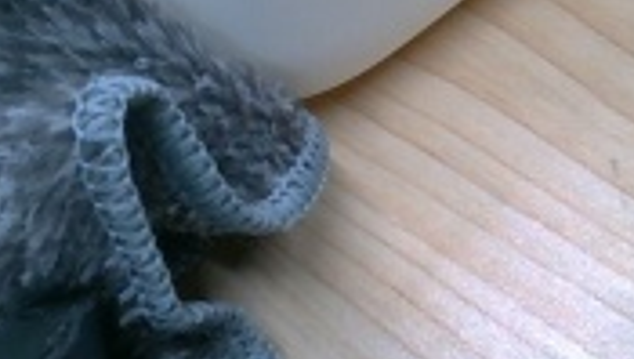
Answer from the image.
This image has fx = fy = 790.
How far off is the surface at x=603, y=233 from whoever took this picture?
~5.0 in
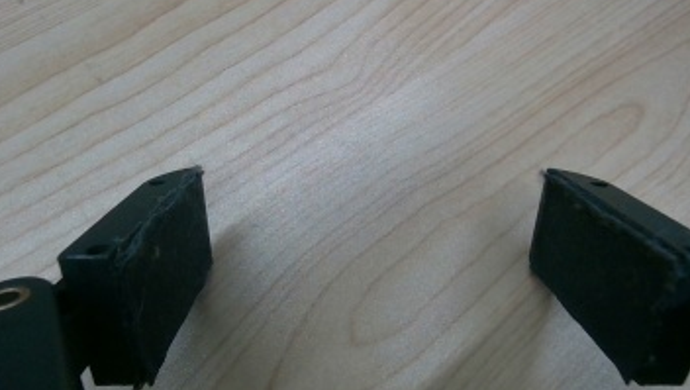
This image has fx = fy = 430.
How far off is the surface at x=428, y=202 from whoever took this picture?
~4.3 in
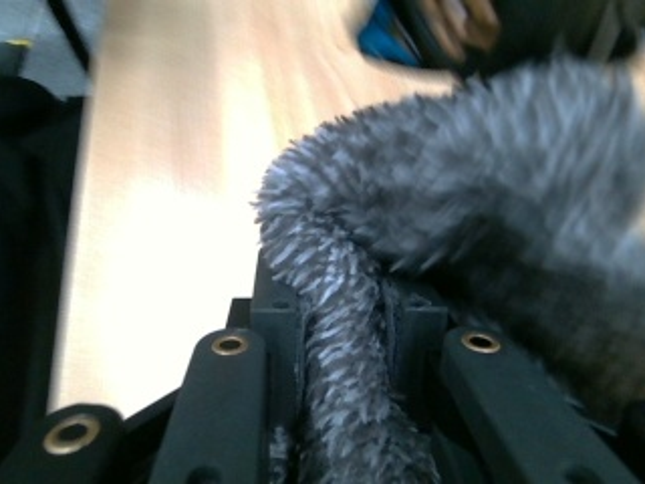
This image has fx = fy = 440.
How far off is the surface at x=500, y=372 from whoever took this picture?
~2.5 in
